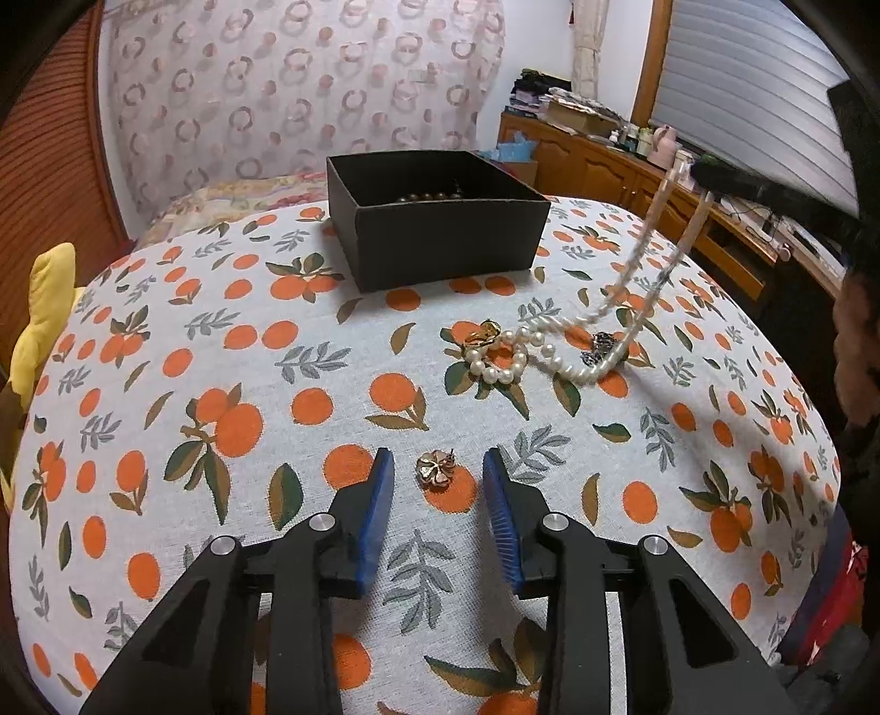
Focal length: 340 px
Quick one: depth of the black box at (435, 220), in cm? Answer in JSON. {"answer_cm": 17.6}
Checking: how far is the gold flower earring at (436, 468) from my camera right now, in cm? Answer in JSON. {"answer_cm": 13.2}
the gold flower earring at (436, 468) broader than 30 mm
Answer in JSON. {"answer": false}
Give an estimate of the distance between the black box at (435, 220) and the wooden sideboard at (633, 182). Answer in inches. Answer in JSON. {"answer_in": 59.6}
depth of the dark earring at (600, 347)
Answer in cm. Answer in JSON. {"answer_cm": 19.2}
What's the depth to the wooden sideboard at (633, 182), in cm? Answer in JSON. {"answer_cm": 115.0}
